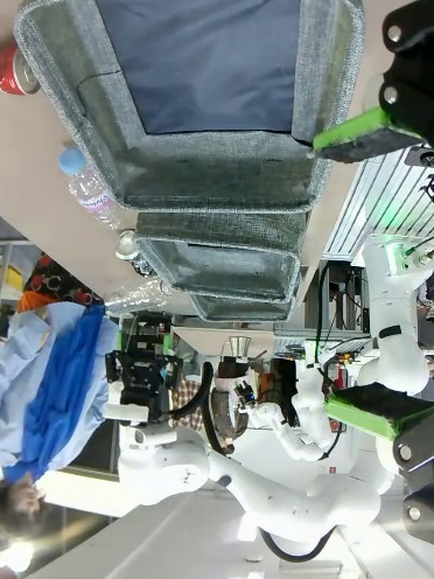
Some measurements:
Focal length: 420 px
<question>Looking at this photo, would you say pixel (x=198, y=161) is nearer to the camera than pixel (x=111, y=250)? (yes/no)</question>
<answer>Yes.</answer>
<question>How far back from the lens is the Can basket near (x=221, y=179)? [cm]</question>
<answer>46.7</answer>
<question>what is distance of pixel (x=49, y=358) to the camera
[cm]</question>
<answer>128.4</answer>
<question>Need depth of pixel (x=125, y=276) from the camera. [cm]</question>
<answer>103.2</answer>
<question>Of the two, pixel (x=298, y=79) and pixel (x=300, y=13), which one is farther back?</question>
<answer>pixel (x=298, y=79)</answer>
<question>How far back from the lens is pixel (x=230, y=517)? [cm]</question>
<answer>455.5</answer>
